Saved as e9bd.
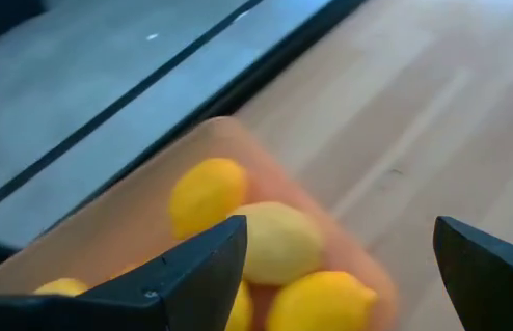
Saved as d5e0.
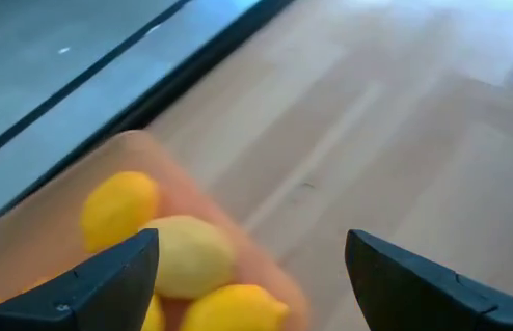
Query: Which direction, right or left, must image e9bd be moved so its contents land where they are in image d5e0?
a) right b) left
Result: b)
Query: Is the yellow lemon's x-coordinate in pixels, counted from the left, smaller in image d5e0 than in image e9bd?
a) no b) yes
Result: b)
